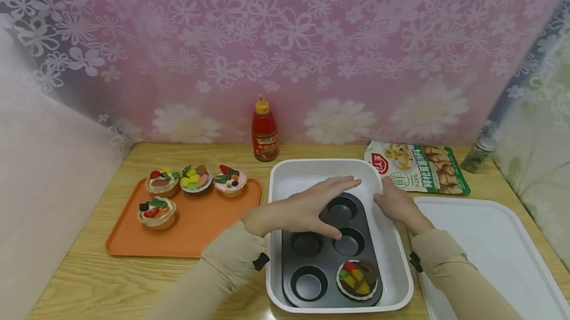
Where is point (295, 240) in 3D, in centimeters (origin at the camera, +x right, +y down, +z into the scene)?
(2.2, 18.4, 60.9)

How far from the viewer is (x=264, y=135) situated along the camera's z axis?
0.725 m

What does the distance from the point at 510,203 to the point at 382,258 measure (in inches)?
14.65

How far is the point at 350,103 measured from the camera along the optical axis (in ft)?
2.273

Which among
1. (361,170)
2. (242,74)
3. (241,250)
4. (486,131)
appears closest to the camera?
(241,250)

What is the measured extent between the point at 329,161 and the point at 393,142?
23.1 centimetres

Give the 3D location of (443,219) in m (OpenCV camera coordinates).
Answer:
(0.364, 0.152, 0.672)

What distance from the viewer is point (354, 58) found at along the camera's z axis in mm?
586

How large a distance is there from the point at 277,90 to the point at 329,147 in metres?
0.264

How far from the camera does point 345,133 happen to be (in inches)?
31.13

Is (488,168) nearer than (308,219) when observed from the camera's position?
No

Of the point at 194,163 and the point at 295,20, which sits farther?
the point at 194,163

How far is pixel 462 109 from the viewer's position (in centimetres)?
71.5

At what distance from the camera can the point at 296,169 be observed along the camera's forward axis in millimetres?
710

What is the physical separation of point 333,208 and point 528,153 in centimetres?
48.1

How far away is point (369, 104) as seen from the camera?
27.37 inches

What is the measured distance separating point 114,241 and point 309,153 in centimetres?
50.2

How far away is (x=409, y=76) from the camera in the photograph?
62.8cm

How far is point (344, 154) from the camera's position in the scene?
31.19 inches

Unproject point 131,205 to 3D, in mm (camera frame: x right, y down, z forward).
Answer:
(-351, 116, 686)

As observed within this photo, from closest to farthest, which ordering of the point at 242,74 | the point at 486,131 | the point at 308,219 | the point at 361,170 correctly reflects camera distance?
the point at 308,219
the point at 242,74
the point at 361,170
the point at 486,131

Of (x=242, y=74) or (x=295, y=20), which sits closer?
(x=295, y=20)

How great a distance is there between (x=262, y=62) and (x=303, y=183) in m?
0.320
